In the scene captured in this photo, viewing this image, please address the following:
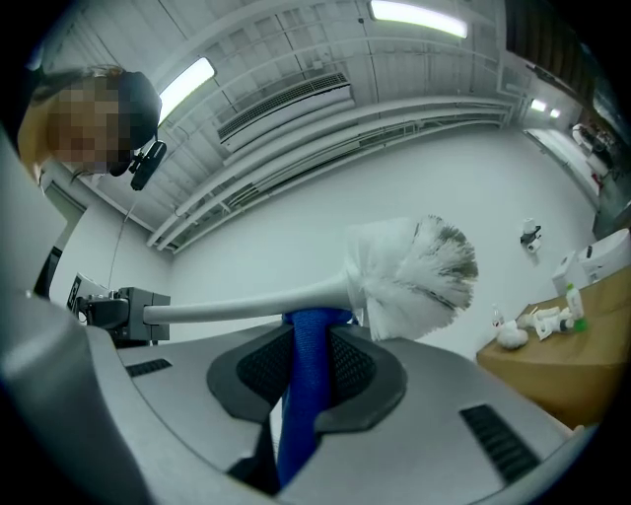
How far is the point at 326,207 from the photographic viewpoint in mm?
1319

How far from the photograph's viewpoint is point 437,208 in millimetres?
952

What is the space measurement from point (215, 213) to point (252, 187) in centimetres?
92.9

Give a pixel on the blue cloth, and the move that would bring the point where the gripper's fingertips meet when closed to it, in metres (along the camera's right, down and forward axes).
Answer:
[308, 376], offset (0.004, 0.029, -0.028)

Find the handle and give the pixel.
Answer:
(247, 308)

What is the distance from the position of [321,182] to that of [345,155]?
43.6 cm

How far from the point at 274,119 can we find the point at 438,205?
1587 millimetres

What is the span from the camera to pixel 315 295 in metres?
0.100

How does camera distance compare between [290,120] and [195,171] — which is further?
[195,171]

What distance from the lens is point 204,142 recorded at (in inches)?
47.42

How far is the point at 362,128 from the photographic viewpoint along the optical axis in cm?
117.1

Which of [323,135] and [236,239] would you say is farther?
[236,239]

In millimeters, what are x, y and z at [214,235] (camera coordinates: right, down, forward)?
(-1323, -175, 1776)

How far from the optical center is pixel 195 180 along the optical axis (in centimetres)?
149.4

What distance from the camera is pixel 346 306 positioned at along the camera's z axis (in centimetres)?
10.0

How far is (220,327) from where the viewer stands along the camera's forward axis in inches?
43.85

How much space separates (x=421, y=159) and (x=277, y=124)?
148.9 cm

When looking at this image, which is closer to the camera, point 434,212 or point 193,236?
point 434,212

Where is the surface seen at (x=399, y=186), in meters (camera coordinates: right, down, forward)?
(0.769, -0.546, 1.159)
